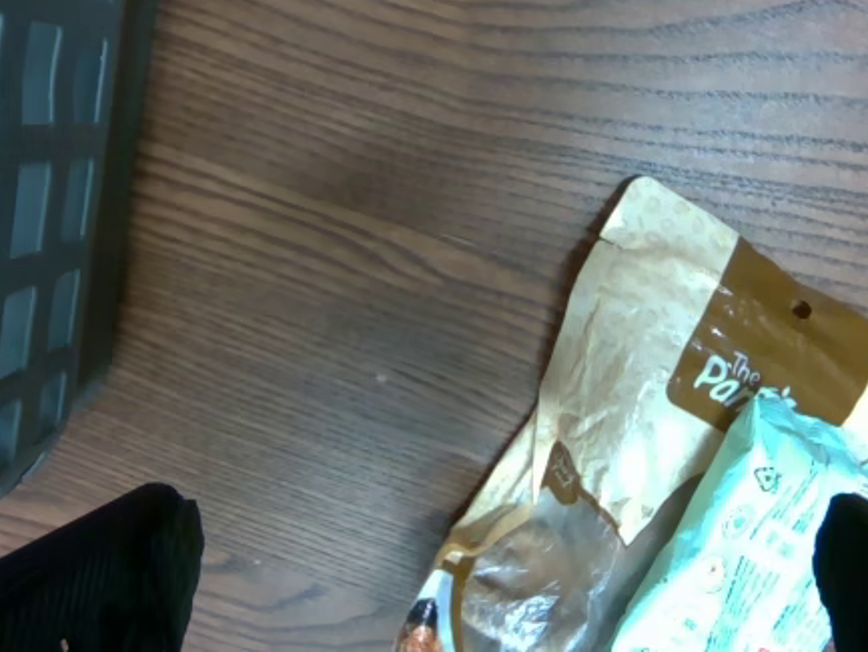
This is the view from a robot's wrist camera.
Q: If you stood behind the camera looking the way it points, which hand would be on the side of the shiny crinkled plastic wrapper near (694, 332): right or left?
A: right
Q: If a rail moved the gripper sideways until it reached the shiny crinkled plastic wrapper near (694, 332), would it carry the gripper right or left in the camera image?
A: right
Q: Does dragging the teal packet near (726, 598) rightward take it away from the middle of the image?
A: yes
